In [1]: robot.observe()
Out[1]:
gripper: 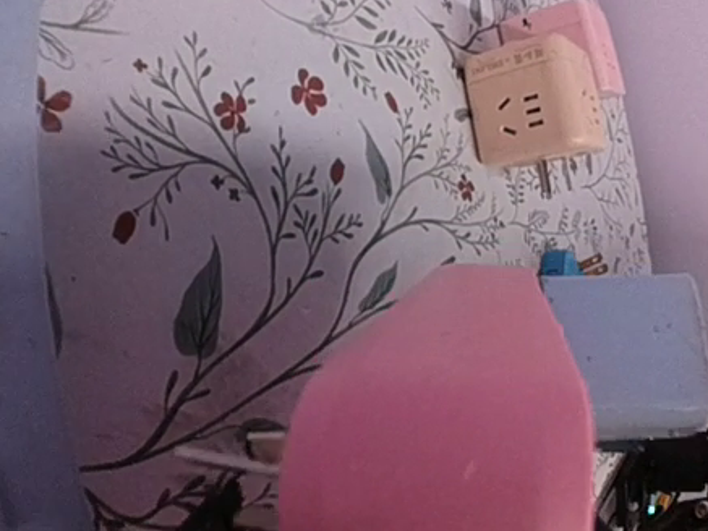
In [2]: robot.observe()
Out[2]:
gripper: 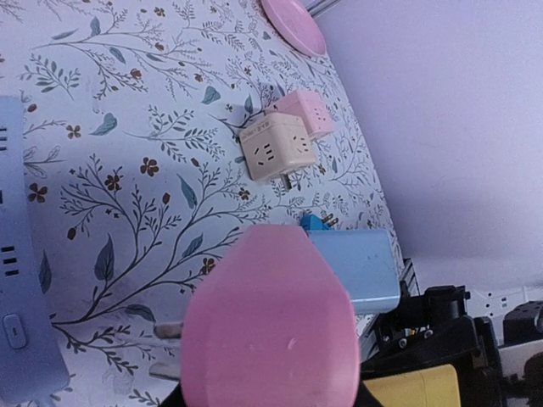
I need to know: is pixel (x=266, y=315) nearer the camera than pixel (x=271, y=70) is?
yes
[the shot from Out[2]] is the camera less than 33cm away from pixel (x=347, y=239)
yes
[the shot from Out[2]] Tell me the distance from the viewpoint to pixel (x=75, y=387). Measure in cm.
I'd estimate 13cm.
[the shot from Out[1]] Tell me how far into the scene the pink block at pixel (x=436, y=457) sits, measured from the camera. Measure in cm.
It's about 6cm away.
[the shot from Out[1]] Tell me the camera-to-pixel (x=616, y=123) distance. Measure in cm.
I'd say 54cm.
